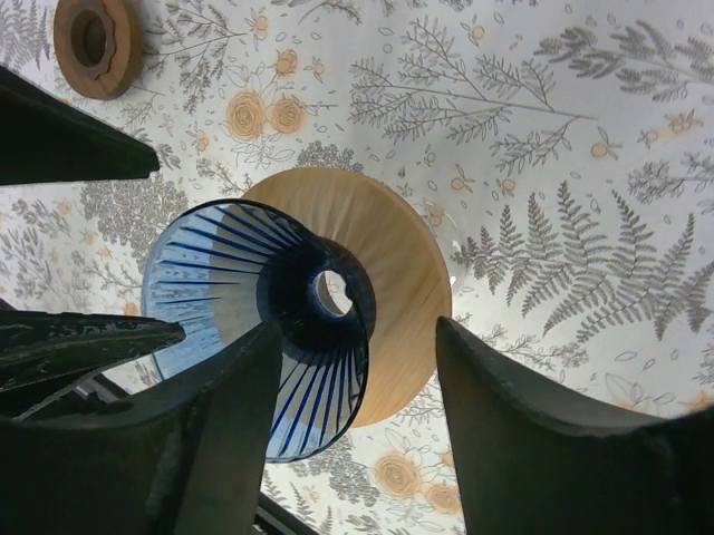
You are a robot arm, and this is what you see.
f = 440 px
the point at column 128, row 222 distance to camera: 44 cm.
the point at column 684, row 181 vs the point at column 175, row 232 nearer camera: The point at column 175, row 232.
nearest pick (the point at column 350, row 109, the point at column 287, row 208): The point at column 287, row 208.
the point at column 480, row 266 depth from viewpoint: 31 cm.
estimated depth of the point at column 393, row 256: 17 cm.
